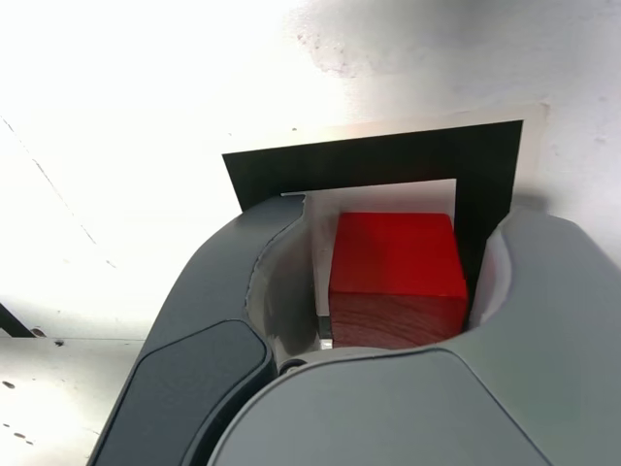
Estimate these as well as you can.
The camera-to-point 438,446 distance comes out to 49 millimeters.
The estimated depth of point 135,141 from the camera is 137 millimeters.
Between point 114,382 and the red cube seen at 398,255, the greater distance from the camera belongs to point 114,382.
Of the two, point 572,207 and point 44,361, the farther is point 44,361.
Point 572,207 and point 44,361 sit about 318 millimeters from each other.
